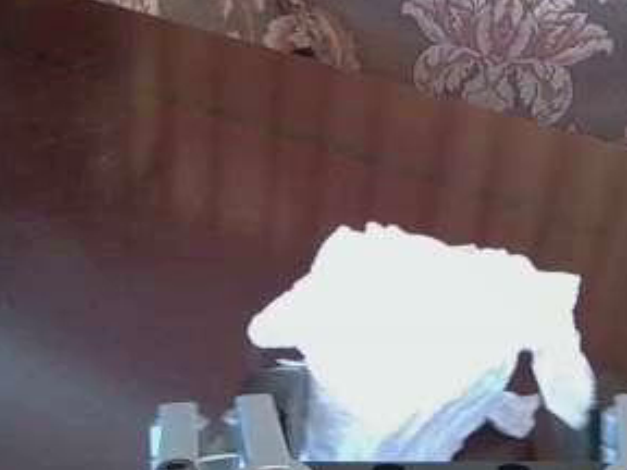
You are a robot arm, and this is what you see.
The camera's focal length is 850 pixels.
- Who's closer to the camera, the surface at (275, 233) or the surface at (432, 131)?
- the surface at (275, 233)
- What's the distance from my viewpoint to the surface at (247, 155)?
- about 335 millimetres
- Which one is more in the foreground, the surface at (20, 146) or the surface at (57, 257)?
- the surface at (57, 257)
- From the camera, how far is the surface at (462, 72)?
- about 1289 millimetres
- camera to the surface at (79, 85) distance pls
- about 374 millimetres
